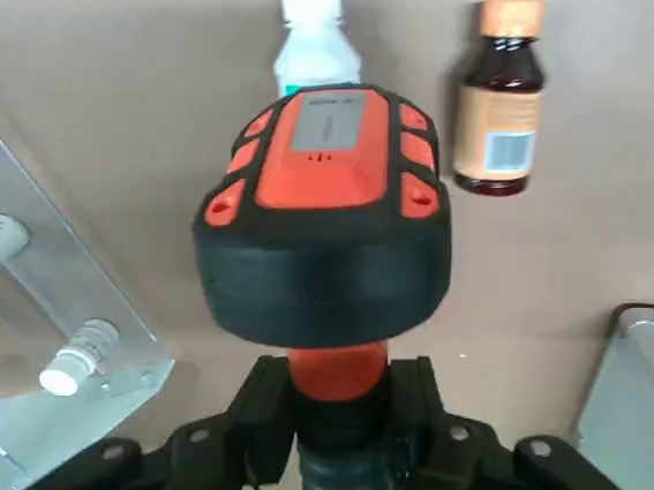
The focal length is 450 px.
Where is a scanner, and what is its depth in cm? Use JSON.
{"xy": [324, 221], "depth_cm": 8.5}
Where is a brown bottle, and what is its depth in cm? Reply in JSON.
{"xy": [501, 102], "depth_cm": 22.4}
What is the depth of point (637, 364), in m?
0.31
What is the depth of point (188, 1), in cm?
24.1
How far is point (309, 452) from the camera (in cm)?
12.4
